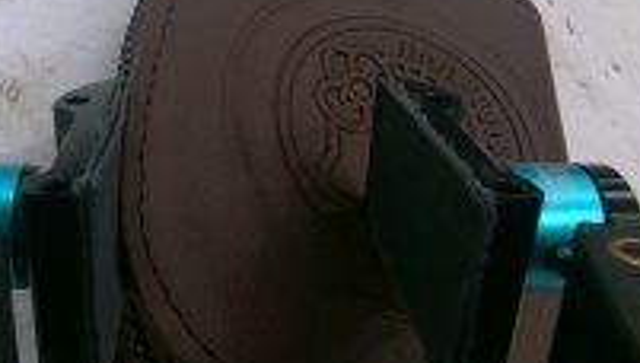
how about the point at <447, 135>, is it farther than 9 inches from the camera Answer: No
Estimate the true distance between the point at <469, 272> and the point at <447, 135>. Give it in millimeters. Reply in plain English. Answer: The 3D distance between the point at <469, 272> and the point at <447, 135> comes to 19 millimeters.
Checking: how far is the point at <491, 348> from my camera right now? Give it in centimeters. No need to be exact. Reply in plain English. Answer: The range from the camera to the point at <491, 348> is 8 centimeters.
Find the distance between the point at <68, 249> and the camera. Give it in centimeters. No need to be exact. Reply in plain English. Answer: The range from the camera to the point at <68, 249> is 7 centimeters.
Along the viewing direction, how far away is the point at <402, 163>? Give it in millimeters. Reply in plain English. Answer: The point at <402, 163> is at a depth of 100 millimeters.
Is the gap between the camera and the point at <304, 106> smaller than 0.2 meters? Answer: Yes
